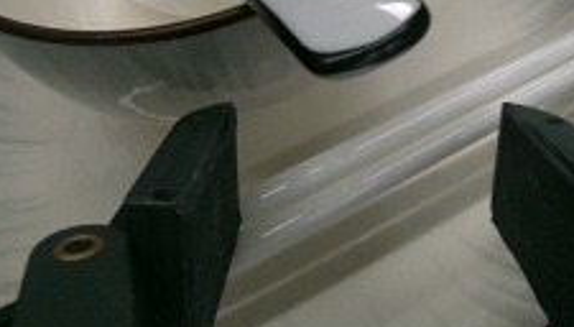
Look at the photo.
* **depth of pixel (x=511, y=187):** 9 centimeters
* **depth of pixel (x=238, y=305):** 14 centimeters
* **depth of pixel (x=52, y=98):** 17 centimeters
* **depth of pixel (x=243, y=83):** 11 centimeters
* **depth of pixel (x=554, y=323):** 8 centimeters
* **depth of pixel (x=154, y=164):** 8 centimeters
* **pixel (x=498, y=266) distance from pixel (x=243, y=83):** 7 centimeters
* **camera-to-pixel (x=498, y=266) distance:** 13 centimeters
